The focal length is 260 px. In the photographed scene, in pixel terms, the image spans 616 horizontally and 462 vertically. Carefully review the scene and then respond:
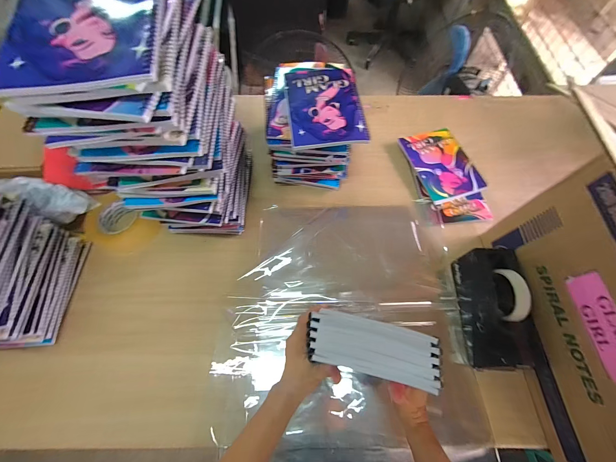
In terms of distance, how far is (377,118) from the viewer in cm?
76.0

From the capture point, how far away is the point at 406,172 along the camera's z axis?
0.670 m

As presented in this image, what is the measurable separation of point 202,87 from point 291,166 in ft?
0.850

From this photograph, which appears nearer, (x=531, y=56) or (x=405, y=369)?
(x=405, y=369)

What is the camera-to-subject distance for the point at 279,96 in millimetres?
545

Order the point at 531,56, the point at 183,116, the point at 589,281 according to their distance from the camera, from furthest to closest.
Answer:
the point at 531,56 > the point at 589,281 > the point at 183,116

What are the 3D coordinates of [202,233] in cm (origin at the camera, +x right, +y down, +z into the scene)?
(-23.9, 0.6, 59.4)

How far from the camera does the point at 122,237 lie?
557 mm

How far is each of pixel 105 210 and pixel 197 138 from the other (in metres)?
0.415

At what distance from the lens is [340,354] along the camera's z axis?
308mm

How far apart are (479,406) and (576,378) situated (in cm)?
14.7

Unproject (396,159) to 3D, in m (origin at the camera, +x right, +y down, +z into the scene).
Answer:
(0.231, -0.186, 0.688)

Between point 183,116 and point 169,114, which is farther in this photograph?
point 183,116

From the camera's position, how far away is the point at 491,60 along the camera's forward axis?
161.2cm

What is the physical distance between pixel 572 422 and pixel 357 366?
380mm

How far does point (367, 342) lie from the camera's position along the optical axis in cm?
30.9

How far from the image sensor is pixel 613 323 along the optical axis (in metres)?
0.344

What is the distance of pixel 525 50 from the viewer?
1.267 metres

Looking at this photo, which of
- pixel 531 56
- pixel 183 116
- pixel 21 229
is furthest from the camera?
pixel 531 56

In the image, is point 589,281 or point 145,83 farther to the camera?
point 589,281

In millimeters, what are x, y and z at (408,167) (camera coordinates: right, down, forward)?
(257, -162, 673)

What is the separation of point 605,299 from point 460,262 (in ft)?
0.669

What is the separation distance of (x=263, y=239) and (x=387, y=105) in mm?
558
